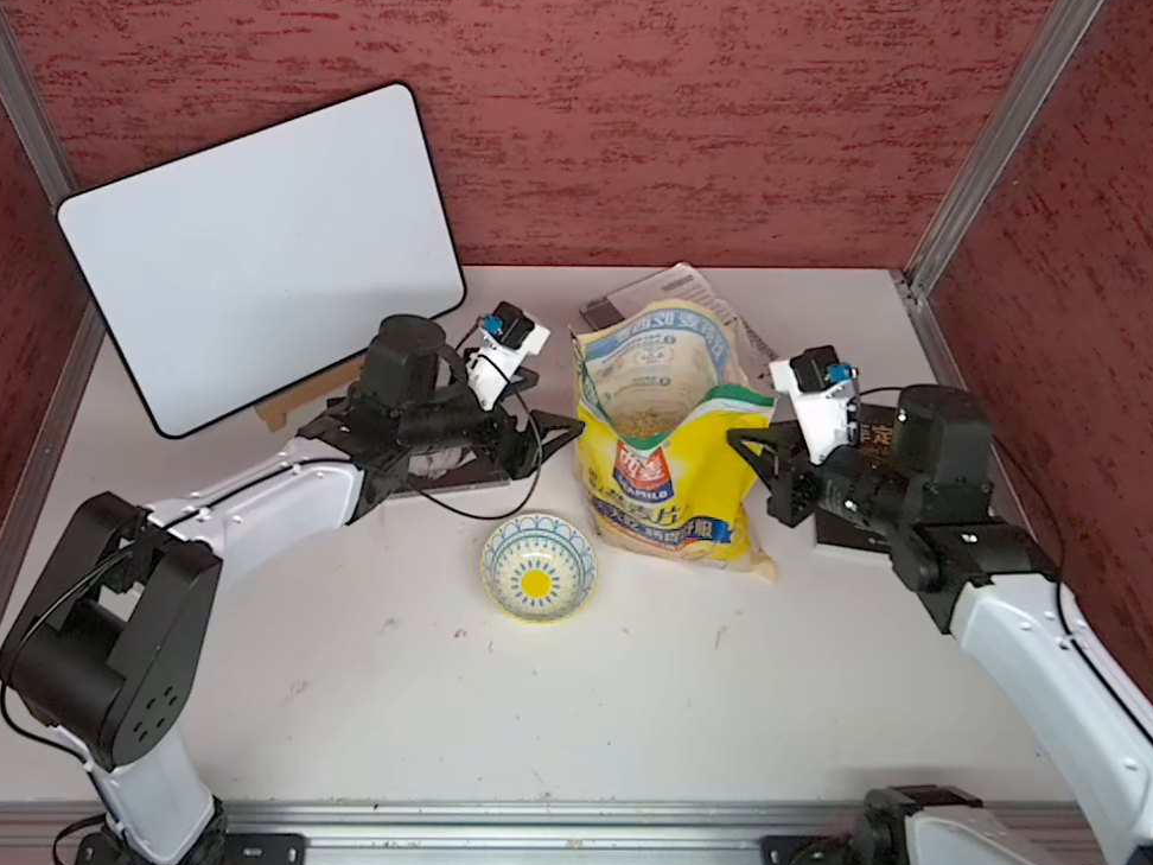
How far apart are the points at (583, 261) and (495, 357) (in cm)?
54.9
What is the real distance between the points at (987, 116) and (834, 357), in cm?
58.1
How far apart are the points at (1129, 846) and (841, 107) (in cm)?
84.7
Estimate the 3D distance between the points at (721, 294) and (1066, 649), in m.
0.730
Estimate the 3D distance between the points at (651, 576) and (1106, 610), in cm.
48.4
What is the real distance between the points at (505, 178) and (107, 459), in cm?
61.1
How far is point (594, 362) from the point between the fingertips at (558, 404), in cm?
5.5
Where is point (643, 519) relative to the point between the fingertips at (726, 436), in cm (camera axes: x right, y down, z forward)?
-7.2, 8.5, 3.2
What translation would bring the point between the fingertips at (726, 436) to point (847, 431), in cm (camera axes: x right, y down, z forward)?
6.9, -1.4, -10.5
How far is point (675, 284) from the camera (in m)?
1.207
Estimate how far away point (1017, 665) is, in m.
0.527
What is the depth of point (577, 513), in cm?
98.9
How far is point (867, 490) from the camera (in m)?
0.685
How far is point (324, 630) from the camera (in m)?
0.910
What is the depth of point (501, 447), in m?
0.773
